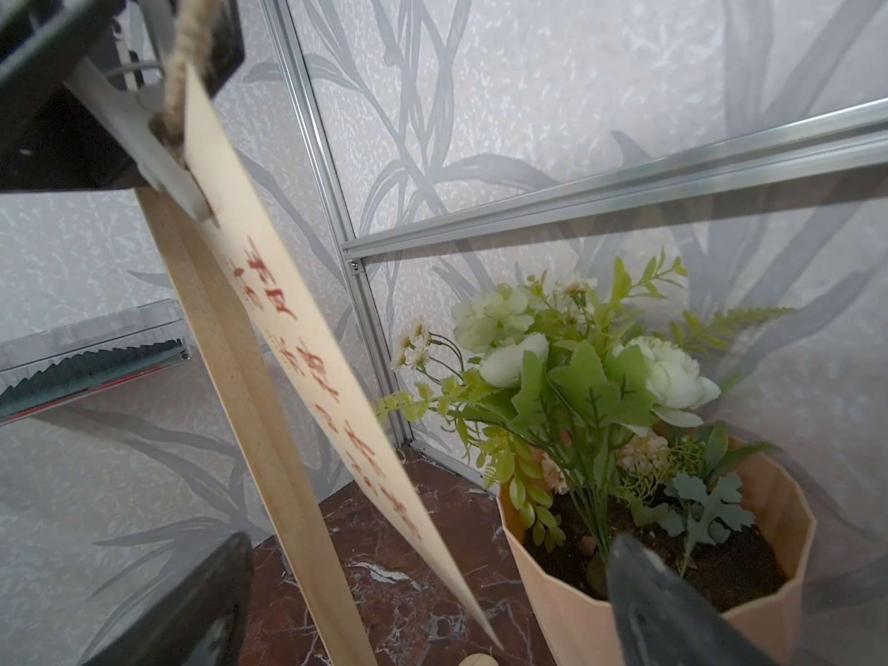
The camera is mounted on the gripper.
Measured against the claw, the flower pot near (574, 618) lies right.
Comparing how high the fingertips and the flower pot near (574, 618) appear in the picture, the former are higher.
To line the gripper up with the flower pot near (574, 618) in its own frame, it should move 9.1 centimeters to the right and 16.4 centimeters down.
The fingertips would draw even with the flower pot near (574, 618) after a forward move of 7.3 centimeters.
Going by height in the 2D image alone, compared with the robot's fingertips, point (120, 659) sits lower.
